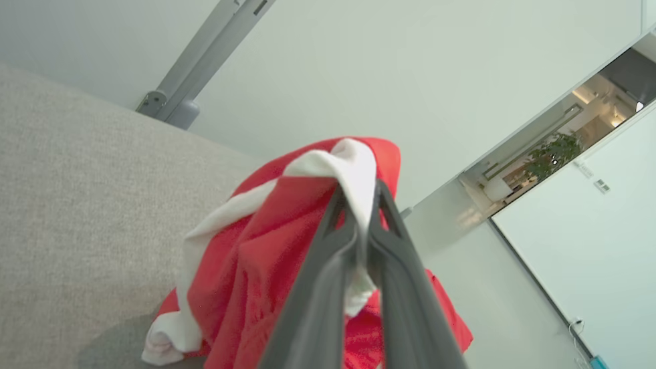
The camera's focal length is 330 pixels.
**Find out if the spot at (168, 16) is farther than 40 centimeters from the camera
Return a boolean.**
true

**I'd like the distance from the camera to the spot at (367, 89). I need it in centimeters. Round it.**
82 centimeters

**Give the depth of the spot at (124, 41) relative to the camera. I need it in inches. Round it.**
22 inches

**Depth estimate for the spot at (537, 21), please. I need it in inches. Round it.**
32 inches

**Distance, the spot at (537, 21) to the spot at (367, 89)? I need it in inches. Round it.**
19 inches

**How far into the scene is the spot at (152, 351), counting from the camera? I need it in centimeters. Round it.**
22 centimeters

